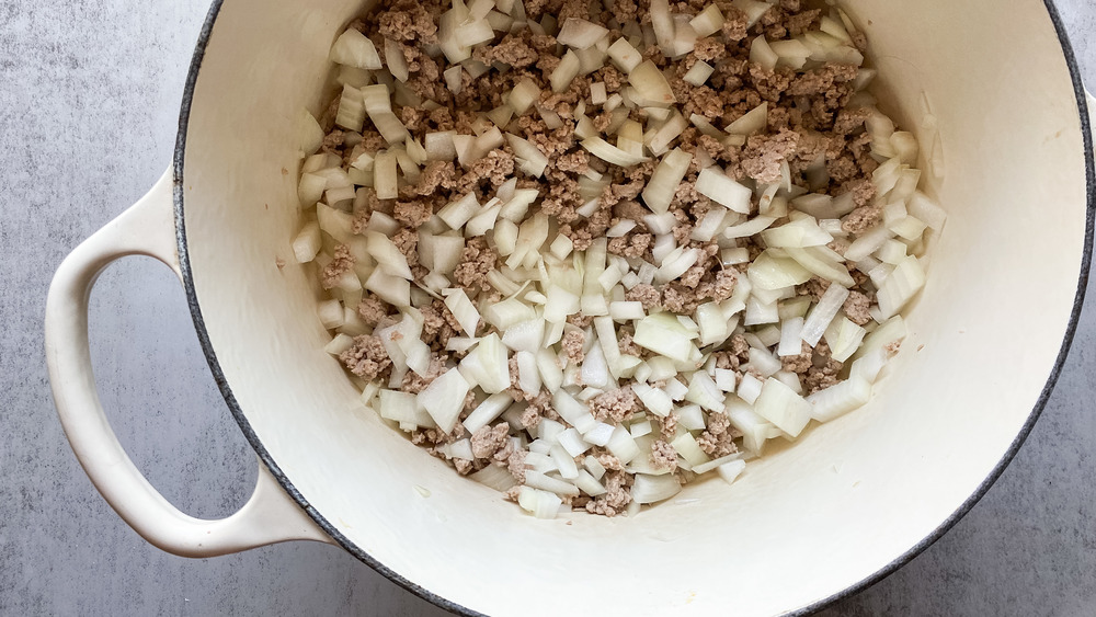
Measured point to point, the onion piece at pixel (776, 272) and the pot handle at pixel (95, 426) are 21.9 cm apart.
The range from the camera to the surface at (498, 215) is 35.3 cm.
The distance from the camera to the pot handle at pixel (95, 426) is 28.8 cm.
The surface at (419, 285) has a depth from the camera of 35.3 cm.
